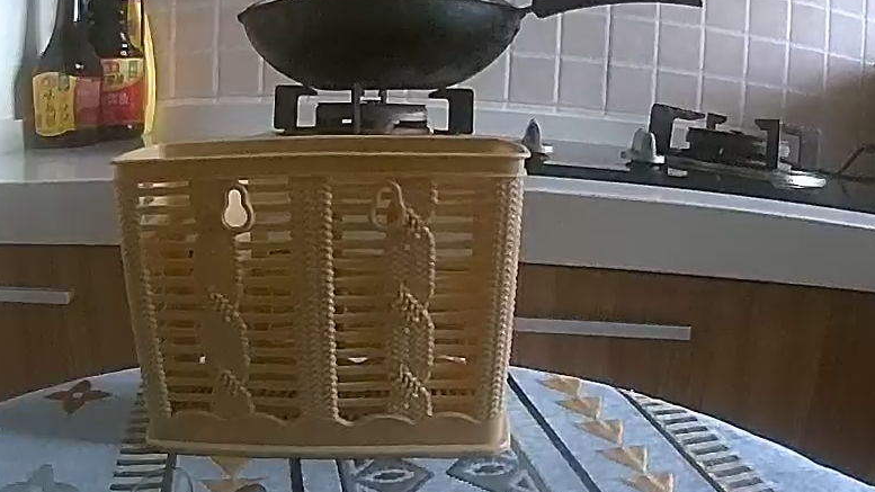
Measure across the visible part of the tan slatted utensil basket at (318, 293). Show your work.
Actual size ≈ 17.6 cm
Edge pixels: (129, 299), (514, 293)
Size in the image = √((514 − 129)² + (299 − 293)²) = 385 px
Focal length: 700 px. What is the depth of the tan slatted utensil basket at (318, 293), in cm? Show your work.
Depth = focal length × actual size / size in the image = 700 × 17.6 / 385 = 32.0 cm
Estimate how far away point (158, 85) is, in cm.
100.2
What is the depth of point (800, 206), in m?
0.485
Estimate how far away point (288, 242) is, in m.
0.290
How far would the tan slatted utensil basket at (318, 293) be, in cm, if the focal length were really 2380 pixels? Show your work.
Depth = focal length × actual size / size in the image = 2380 × 17.6 / 385 = 108.8 cm
